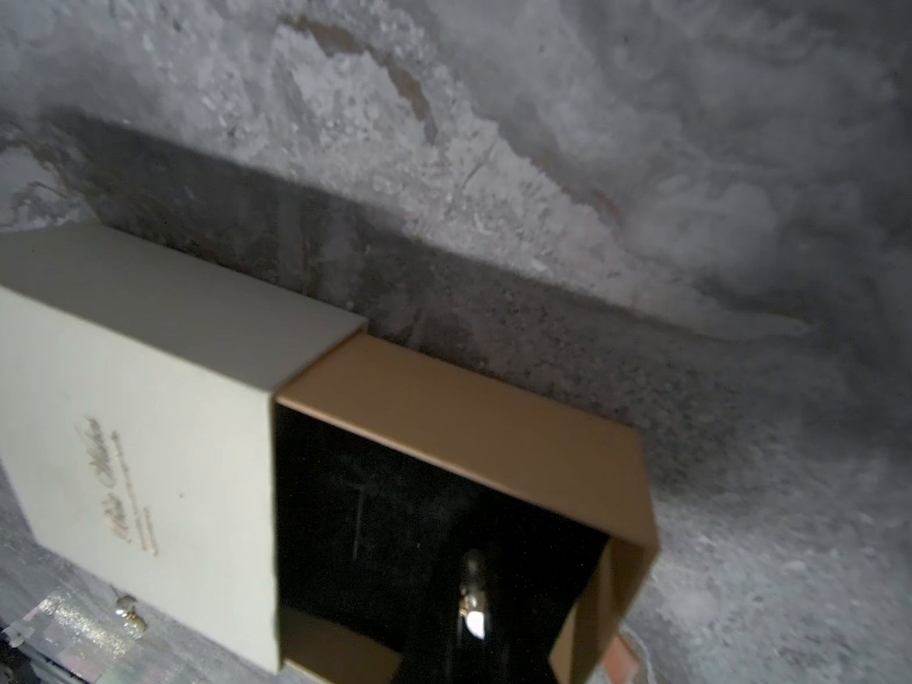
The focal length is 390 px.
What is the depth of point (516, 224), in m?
0.082
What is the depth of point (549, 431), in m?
0.080
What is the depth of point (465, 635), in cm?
6.6
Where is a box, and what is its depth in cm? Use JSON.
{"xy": [134, 360], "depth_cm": 7.7}
